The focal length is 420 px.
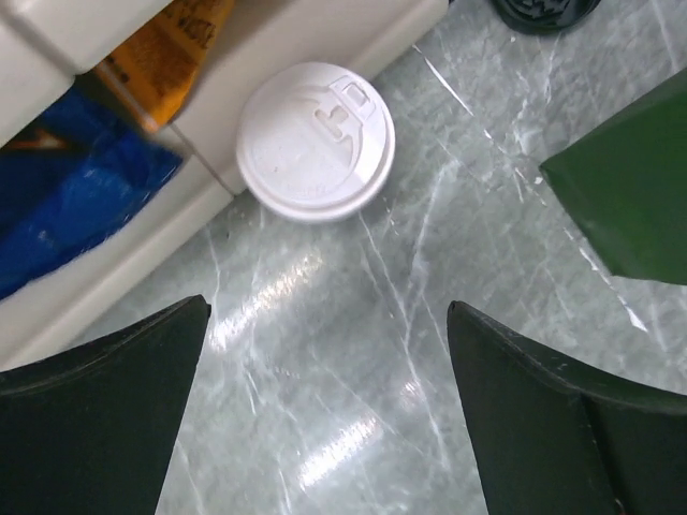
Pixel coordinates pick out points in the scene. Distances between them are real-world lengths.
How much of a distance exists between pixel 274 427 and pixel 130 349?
265mm

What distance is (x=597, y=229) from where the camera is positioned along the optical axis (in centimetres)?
32.3

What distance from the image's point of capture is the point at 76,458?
0.08m

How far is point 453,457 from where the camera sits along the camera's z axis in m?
0.34

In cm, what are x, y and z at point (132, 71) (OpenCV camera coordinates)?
(-14.2, -12.8, 28.2)

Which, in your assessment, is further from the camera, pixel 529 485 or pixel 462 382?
pixel 462 382

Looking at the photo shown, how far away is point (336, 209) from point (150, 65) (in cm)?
17.8

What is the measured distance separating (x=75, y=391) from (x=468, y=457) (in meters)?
0.33

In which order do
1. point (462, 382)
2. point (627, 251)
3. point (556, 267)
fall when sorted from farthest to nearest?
point (556, 267), point (627, 251), point (462, 382)

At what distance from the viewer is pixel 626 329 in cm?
34.0

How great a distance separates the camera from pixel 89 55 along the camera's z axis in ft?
0.44

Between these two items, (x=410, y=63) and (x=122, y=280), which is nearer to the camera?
(x=122, y=280)

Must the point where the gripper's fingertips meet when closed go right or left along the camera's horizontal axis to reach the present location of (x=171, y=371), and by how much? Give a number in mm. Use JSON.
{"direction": "left", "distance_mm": 44}

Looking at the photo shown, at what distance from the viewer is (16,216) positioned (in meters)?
0.28

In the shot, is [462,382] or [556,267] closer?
[462,382]

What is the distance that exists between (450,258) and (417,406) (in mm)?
123

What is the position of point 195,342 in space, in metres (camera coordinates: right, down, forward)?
(-0.050, 0.028, 0.143)

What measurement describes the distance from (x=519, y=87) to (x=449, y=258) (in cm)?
15.5

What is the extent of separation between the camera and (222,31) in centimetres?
32.1

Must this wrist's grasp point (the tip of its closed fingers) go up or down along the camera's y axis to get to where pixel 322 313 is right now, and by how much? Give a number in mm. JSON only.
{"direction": "down", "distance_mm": 26}

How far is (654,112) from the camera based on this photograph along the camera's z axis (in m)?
0.22

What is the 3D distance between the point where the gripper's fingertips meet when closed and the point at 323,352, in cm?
19.8

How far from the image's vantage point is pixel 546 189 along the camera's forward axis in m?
0.34

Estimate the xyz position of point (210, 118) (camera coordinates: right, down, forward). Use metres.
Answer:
(-0.100, -0.108, 0.320)

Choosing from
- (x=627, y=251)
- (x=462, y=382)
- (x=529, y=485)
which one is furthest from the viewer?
(x=627, y=251)

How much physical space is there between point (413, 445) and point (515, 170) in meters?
0.24

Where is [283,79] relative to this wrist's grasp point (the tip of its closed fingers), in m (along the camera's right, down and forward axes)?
(-0.026, -0.115, 0.077)
